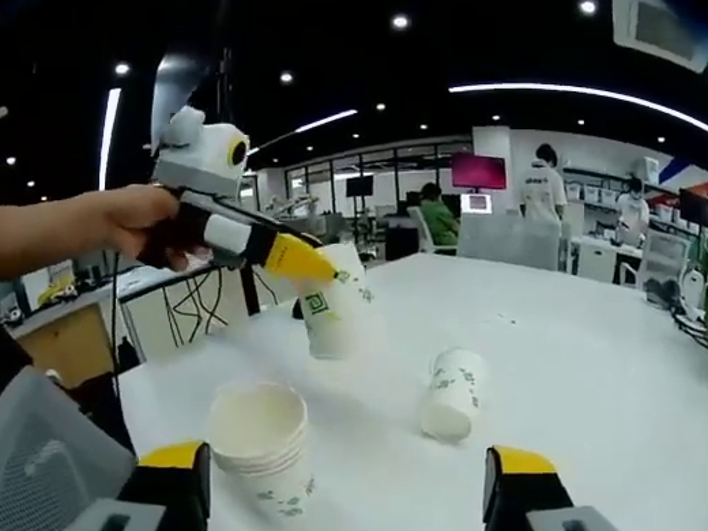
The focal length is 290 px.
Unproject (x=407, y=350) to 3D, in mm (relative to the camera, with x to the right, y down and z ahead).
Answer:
(86, 133, 435)

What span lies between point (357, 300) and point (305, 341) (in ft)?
0.985

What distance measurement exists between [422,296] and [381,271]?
0.290 m

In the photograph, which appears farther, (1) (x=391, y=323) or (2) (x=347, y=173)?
(2) (x=347, y=173)

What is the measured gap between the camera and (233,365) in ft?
1.349

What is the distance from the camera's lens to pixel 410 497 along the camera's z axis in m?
0.178

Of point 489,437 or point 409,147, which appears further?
point 409,147

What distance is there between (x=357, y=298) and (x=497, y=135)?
513.0 centimetres

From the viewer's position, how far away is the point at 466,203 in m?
2.842

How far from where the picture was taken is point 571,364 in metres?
0.341

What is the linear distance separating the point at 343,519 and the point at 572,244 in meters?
2.763

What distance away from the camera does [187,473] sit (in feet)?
0.205

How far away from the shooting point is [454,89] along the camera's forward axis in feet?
9.829

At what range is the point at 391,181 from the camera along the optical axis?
5.632 meters

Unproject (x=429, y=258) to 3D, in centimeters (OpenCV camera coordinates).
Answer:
(30.8, -3.5, 114.9)

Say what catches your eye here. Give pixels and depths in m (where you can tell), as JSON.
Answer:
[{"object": "table", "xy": [590, 368]}, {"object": "loose cup", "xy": [454, 395], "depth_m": 0.239}]

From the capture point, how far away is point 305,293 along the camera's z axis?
22.0 centimetres
